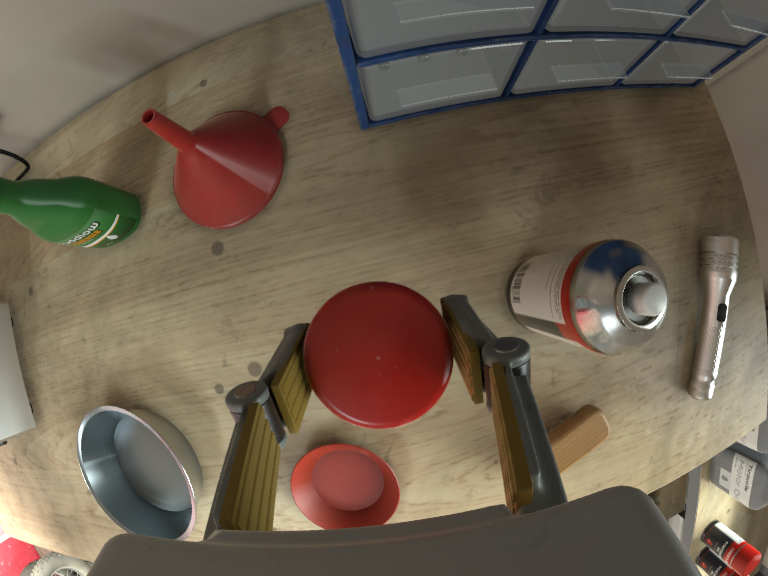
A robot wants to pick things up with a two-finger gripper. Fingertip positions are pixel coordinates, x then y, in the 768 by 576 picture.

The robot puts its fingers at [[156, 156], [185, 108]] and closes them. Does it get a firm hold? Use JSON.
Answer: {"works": true}

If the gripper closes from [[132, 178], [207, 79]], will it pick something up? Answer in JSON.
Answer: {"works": true}

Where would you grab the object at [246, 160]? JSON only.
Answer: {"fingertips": [[166, 155], [188, 114]]}

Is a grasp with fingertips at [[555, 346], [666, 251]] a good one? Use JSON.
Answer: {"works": true}

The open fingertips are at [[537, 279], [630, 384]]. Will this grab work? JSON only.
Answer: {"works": false, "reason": "slips"}

